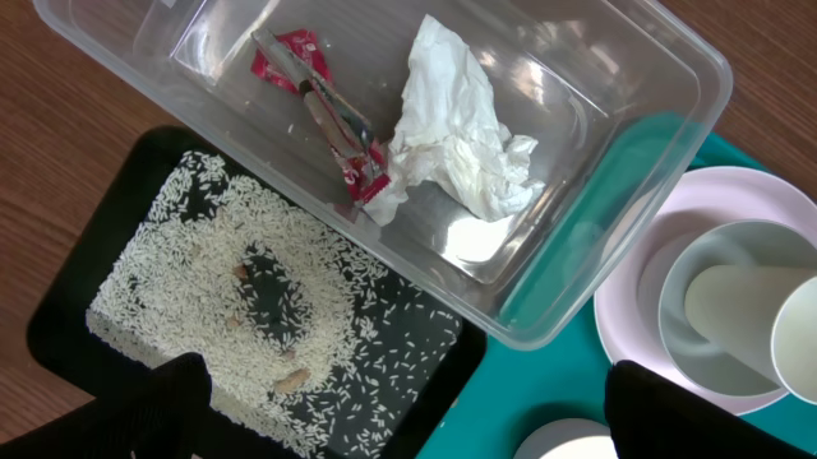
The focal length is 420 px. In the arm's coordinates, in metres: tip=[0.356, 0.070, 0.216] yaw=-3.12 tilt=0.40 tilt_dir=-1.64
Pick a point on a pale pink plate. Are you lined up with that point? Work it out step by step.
Pale pink plate: pixel (721, 195)
Spot straight below the gripper: (399, 282)
Gap right in the picture ≈ 0.241 m
Gap up in the picture ≈ 0.051 m
Picture right, in the arm's axes = (cos(yaw), sin(yaw)) = (cos(-3.12), sin(-3.12)) = (-1.000, -0.022)
Picture up, in the arm's axes = (-sin(yaw), cos(yaw)) = (0.022, -1.000)
Move = gap right × picture right + gap up × picture up = 0.241 × (-1.000, -0.022) + 0.051 × (0.022, -1.000) = (-0.240, -0.056) m
New position = tip + move = (0.356, 0.070) + (-0.240, -0.056) = (0.116, 0.014) m
Distance to move = √((-0.240)² + (-0.056)²) = 0.246 m
Lined up (within 0.02 m)? 0.246 ≥ 0.02, so no
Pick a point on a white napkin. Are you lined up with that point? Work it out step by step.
White napkin: pixel (455, 148)
Spot straight below the gripper: (399, 282)
Gap right in the picture ≈ 0.035 m
Gap up in the picture ≈ 0.076 m
Picture right, in the arm's axes = (cos(yaw), sin(yaw)) = (cos(-3.12), sin(-3.12)) = (-1.000, -0.022)
Picture up, in the arm's axes = (-sin(yaw), cos(yaw)) = (0.022, -1.000)
Move = gap right × picture right + gap up × picture up = 0.035 × (-1.000, -0.022) + 0.076 × (0.022, -1.000) = (-0.033, -0.077) m
New position = tip + move = (0.356, 0.070) + (-0.033, -0.077) = (0.323, -0.007) m
Distance to move = √((-0.033)² + (-0.077)²) = 0.084 m
Lined up (within 0.02 m)? 0.084 ≥ 0.02, so no
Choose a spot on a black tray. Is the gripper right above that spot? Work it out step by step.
Black tray: pixel (69, 351)
Spot straight below the gripper: (399, 282)
Gap right in the picture ≈ -0.249 m
Gap up in the picture ≈ -0.074 m
Picture right, in the arm's axes = (cos(yaw), sin(yaw)) = (cos(-3.12), sin(-3.12)) = (-1.000, -0.022)
Picture up, in the arm's axes = (-sin(yaw), cos(yaw)) = (0.022, -1.000)
Move = gap right × picture right + gap up × picture up = -0.249 × (-1.000, -0.022) + (-0.074) × (0.022, -1.000) = (0.247, 0.079) m
New position = tip + move = (0.356, 0.070) + (0.247, 0.079) = (0.603, 0.149) m
Distance to move = √(0.247² + 0.079²) = 0.259 m
Lined up (within 0.02 m)? 0.259 ≥ 0.02, so no
